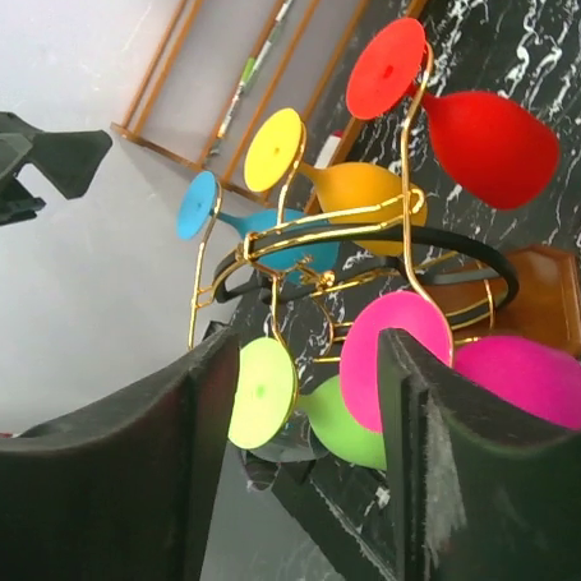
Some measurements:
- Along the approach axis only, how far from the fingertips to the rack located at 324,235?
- Still 0.152 meters.
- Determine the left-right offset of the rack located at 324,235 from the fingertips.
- 0.004 meters to the right, approximately.
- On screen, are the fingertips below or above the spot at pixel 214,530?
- In the camera image, the fingertips are above the spot at pixel 214,530.
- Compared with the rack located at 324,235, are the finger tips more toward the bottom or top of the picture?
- The finger tips are nearer the bottom of the picture than the rack located at 324,235.
